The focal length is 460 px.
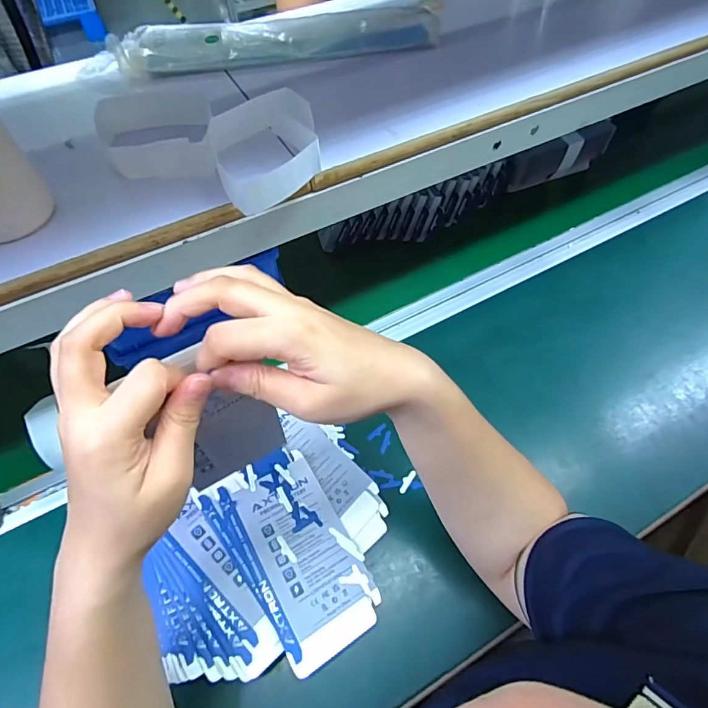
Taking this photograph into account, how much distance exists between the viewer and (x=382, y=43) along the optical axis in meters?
0.469

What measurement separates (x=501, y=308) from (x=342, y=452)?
0.263 metres

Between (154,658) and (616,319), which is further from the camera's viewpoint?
(616,319)

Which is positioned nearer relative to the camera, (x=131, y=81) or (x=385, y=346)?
(x=385, y=346)

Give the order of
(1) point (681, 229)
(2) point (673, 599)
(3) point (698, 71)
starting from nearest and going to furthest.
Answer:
(2) point (673, 599) < (3) point (698, 71) < (1) point (681, 229)

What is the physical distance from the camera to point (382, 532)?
431mm

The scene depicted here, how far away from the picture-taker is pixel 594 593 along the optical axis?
0.261 meters

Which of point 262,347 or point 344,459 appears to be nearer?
point 262,347

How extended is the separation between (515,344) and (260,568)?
363mm

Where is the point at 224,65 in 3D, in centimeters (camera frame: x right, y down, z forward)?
(-13.2, -29.4, 45.5)

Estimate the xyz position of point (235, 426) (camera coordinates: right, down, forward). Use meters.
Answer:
(-0.083, 0.050, 0.324)

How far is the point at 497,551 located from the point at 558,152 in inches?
22.01

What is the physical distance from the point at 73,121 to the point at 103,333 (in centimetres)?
29.7

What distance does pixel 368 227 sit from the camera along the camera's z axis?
0.614 m

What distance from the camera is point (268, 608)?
0.382m

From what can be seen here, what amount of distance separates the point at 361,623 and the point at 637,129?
104.9cm

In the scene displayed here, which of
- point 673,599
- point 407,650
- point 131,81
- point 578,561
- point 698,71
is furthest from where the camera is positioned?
point 698,71

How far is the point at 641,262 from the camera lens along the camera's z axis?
0.593m

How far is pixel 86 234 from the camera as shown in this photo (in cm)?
34.5

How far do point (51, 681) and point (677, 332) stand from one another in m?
0.666

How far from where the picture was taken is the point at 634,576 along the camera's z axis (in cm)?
24.8

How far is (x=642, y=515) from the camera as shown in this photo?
441 mm

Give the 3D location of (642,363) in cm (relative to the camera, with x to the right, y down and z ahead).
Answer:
(33.4, 1.0, 52.6)
